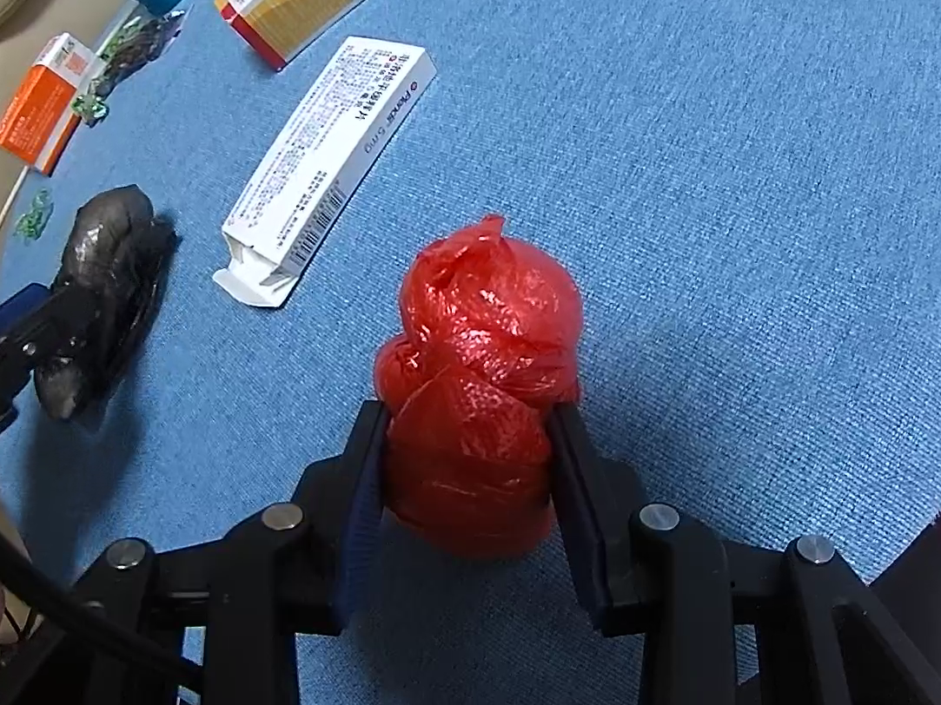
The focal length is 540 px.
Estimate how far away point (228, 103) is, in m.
0.27
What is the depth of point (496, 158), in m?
0.18
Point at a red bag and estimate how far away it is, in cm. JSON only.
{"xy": [473, 374], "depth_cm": 10.2}
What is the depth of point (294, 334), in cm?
18.6
